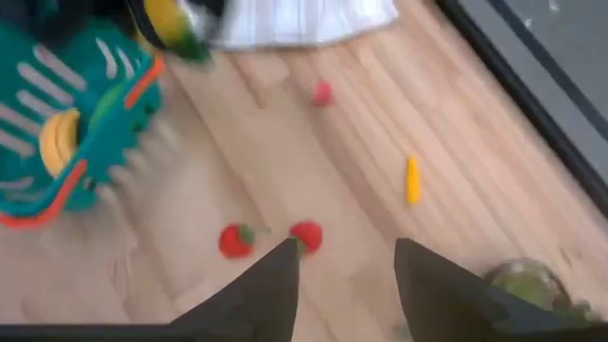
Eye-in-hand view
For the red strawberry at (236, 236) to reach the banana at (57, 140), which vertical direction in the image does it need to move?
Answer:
up
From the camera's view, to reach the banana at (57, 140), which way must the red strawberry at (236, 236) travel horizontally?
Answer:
left
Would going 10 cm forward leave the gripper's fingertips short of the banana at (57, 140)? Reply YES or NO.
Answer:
YES
